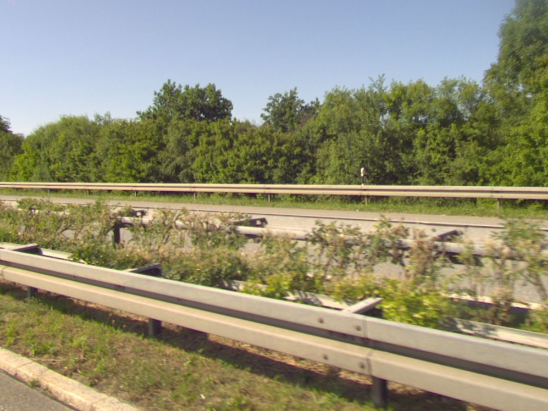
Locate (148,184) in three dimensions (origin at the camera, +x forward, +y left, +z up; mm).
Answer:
(28369, 6592, 1071)

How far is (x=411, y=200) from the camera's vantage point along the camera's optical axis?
767 inches

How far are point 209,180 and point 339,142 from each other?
670 centimetres

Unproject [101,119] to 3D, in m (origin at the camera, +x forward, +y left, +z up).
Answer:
(34.56, 11.17, 5.38)

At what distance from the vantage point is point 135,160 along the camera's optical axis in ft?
92.1

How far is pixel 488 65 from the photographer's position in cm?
3189

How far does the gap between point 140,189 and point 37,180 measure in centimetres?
1402

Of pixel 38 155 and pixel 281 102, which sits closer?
pixel 38 155

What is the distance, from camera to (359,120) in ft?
69.7

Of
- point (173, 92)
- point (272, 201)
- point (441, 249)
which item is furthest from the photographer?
point (173, 92)

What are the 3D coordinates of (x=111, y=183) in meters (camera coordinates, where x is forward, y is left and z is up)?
(28.60, 8.62, 1.14)

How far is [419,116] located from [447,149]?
157cm

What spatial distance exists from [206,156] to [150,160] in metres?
3.94

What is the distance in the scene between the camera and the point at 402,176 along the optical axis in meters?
19.9

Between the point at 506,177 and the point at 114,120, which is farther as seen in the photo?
the point at 114,120

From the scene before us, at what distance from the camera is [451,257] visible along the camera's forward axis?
3552 mm

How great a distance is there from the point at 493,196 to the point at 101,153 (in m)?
22.3

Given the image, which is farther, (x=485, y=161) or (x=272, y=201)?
(x=272, y=201)

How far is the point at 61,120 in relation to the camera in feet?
116

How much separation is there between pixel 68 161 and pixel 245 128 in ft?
40.6

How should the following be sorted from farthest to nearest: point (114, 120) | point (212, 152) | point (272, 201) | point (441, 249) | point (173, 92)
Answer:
point (173, 92) > point (114, 120) > point (212, 152) > point (272, 201) > point (441, 249)

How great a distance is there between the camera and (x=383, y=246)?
174 inches

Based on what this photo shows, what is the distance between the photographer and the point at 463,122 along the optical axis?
1856 centimetres
